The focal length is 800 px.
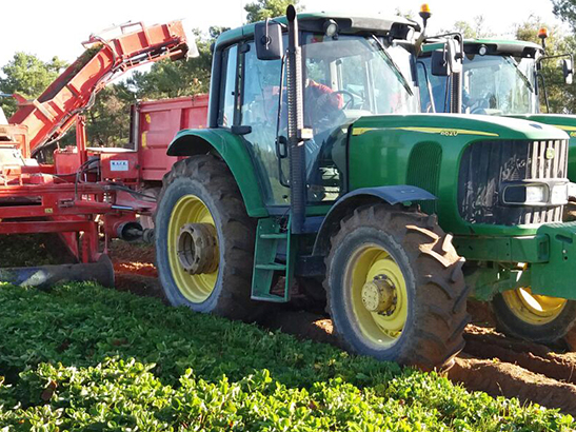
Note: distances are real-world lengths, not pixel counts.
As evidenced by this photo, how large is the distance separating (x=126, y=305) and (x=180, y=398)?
3104mm

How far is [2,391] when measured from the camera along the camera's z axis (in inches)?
188

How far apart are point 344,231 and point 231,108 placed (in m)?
2.10

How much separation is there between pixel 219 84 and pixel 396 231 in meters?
2.80

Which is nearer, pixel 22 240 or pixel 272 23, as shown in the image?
pixel 272 23

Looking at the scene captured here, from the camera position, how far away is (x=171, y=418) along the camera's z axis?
13.7ft

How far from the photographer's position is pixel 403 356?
200 inches

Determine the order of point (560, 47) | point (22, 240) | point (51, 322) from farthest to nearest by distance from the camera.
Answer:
point (560, 47) → point (22, 240) → point (51, 322)

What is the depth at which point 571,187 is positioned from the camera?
19.5ft

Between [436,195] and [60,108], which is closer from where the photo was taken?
[436,195]

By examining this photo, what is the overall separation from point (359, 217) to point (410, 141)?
26.4 inches

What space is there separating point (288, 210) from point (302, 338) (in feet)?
3.45

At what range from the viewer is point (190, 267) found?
7.08 meters

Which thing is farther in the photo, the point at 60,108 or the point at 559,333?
the point at 60,108

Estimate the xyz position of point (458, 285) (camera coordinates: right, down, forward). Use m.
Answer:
(1.04, 0.42, 4.88)

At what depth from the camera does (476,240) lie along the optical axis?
5.39 metres

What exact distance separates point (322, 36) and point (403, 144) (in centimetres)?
113

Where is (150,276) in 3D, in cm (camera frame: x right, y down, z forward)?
(-166, 73, 975)

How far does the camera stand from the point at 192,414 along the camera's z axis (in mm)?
4144

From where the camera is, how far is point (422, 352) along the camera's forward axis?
4.97 meters

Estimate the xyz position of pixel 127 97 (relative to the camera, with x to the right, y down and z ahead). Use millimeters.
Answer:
(-5840, -4329, 29670)

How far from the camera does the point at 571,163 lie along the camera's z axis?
23.9 ft

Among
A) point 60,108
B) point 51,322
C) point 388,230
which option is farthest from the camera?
point 60,108
